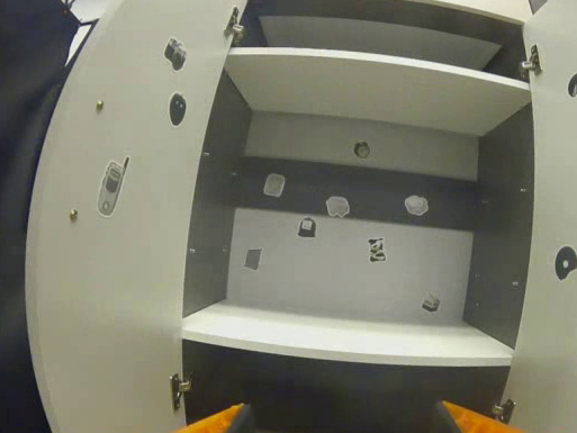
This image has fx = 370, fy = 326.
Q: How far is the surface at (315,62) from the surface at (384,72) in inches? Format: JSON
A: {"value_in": 4.1}
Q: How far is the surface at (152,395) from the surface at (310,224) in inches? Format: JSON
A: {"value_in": 17.9}
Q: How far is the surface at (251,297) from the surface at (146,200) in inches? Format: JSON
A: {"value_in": 15.8}
